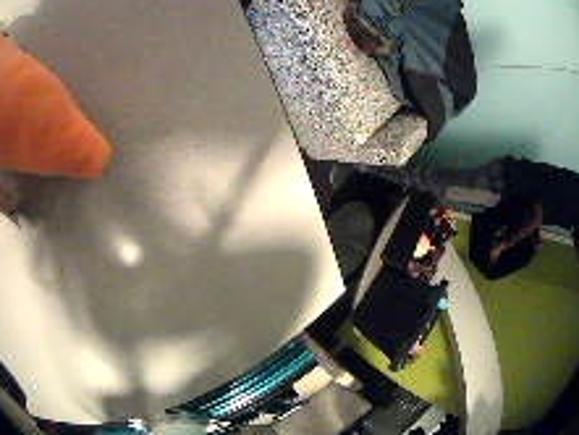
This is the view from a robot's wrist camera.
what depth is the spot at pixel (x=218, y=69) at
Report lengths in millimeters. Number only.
99
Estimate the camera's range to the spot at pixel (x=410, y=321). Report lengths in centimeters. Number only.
67.0
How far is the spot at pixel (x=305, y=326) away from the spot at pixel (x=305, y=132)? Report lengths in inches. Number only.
33.0
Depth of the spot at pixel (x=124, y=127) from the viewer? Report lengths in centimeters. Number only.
8.2
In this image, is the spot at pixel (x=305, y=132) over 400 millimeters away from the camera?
Yes.
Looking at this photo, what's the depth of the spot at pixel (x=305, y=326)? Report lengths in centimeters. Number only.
22.7
